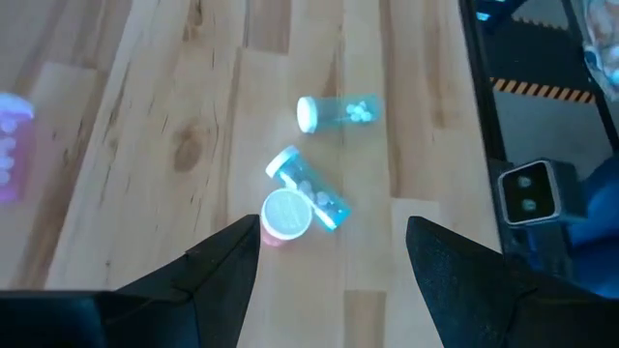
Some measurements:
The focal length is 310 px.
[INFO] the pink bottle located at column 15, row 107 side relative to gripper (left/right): Left.
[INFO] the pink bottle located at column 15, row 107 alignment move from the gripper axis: 19.4 cm left, 3.0 cm up.
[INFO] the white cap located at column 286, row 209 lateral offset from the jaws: 2.3 cm left.
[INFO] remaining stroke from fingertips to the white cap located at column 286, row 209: 5.1 cm.
